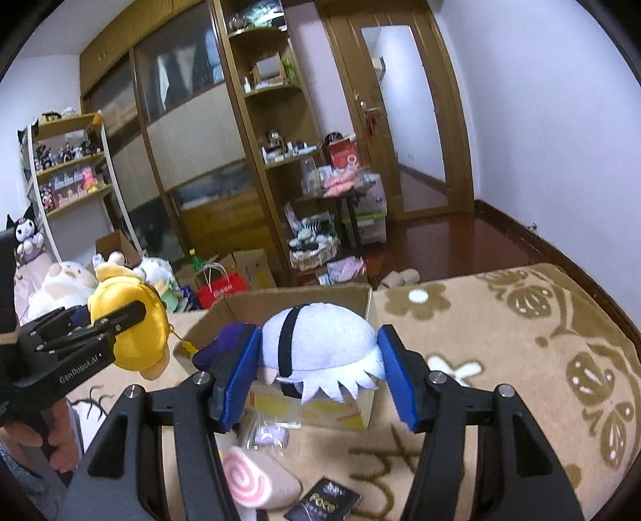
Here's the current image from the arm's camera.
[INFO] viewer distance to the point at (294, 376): 9.9 cm.
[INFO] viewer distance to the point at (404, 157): 173.6 cm.
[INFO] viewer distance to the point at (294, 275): 142.2 cm.
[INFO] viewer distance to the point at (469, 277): 41.0 cm.
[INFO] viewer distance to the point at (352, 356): 10.0 cm.
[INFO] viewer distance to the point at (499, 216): 146.3 cm.
